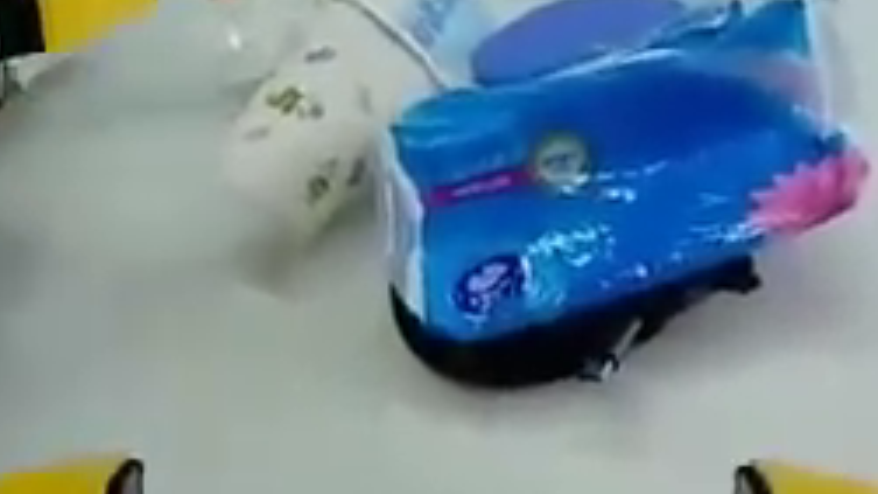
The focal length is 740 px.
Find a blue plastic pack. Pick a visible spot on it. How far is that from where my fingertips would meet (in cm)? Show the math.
Where the fingertips would meet: pixel (488, 448), depth: about 12.8 cm
Blue plastic pack: pixel (561, 208), depth: about 20.7 cm
Ahead = object depth - fingertip depth = 20.7 - 12.8 = 7.9 cm
Right of the fingertips: about 2.7 cm
Down from the fingertips: about -3.8 cm
Total distance = sqrt(ahead^2 + right^2 + down^2) = sqrt(7.9^2 + 2.7^2 + (-3.8)^2) = 9.2 cm
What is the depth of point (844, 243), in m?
0.200
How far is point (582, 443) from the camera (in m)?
0.184
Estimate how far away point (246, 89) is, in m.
0.433
